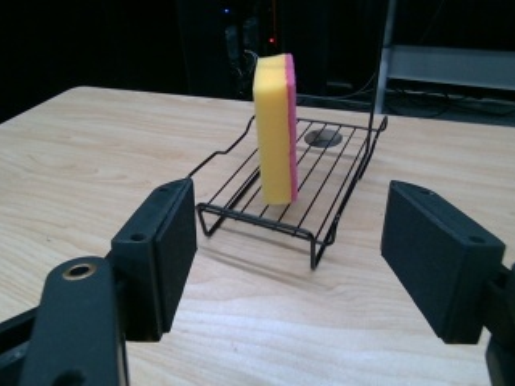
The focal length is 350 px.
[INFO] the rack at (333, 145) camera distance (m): 0.44
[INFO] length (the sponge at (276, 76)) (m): 0.12
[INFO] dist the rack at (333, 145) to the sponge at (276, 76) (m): 0.20
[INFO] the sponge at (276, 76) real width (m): 0.03
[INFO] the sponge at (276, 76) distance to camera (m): 0.26
